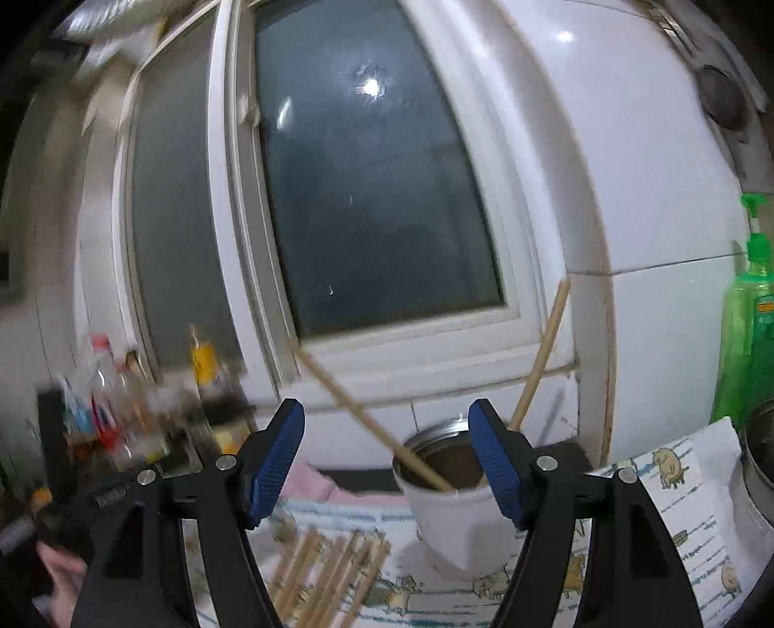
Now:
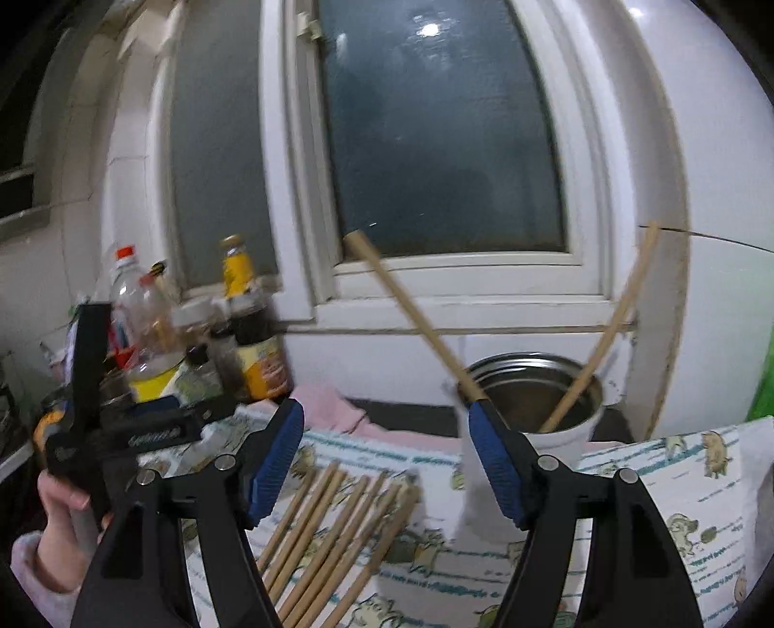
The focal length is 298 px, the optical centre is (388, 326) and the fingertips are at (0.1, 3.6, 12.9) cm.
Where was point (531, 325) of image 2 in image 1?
[475, 384]
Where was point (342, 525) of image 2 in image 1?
[325, 580]
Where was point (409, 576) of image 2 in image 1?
[388, 616]
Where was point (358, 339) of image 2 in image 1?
[319, 416]
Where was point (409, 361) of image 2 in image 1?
[368, 431]
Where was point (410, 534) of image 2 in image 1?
[385, 581]
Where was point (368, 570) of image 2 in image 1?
[351, 615]
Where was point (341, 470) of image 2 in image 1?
[319, 534]
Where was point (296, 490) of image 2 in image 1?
[283, 554]
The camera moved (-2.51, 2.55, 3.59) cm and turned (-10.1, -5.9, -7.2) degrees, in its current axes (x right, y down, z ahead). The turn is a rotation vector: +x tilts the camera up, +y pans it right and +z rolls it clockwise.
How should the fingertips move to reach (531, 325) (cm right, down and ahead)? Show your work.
Same point in image 1: (475, 384)
Lens distortion: too large to triangulate
Depth ≈ 32.3 cm
Right of the camera ≈ 16.8 cm
Down from the camera ≈ 0.0 cm
From the fingertips = (right, down, depth) − fingertips = (16.8, 0.0, 32.3) − (0.1, 3.6, 12.9) = (16.7, -3.6, 19.4) cm
Between the fingers? no
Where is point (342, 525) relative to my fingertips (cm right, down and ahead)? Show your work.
Same point in image 1: (325, 580)
Lens distortion: too large to triangulate
Depth ≈ 20.6 cm
Right of the camera ≈ -3.8 cm
Down from the camera ≈ 16.7 cm
From the fingertips = (right, down, depth) − fingertips = (-3.8, 16.7, 20.6) − (0.1, 3.6, 12.9) = (-3.9, 13.1, 7.7) cm
Between the fingers? no
